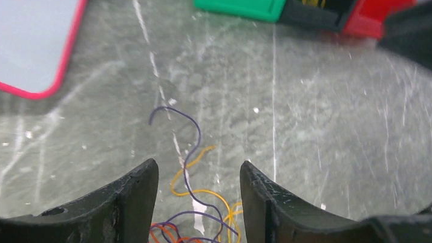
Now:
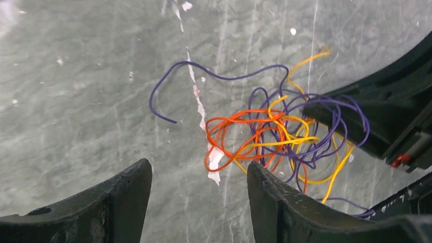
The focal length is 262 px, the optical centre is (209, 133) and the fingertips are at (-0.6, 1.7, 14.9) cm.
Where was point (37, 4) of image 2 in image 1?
[72, 112]
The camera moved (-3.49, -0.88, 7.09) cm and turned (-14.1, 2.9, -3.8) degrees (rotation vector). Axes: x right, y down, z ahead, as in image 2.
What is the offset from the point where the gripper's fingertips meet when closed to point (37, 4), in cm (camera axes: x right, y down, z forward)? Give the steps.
Match in image 1: (72, 112)
Lens distortion: small
Corrected for the turn = (72, 112) rotated by (14.1, -2.9, 3.8) degrees = (50, 32)
Parallax in y = 32 - 4 = 28 px
Pixels from centre = 32 - 133 = -101 px
Depth = (focal length × move down - pixels from centre × move ahead) / parallax = (262 × (-0.88) - (-101) × 7.09) / 28 = (-230.56 - (-716.09)) / 28 = 485.53 / 28 = 17.3 cm
Right of the camera ≈ -11.5 cm
Down from the camera ≈ -8.6 cm
Offset = (right, down, depth) - fingertips = (-11.5, -8.6, 17.3) - (-0.6, 1.7, 14.9) = (-10.9, -10.3, 2.4) cm
Between the fingers? no
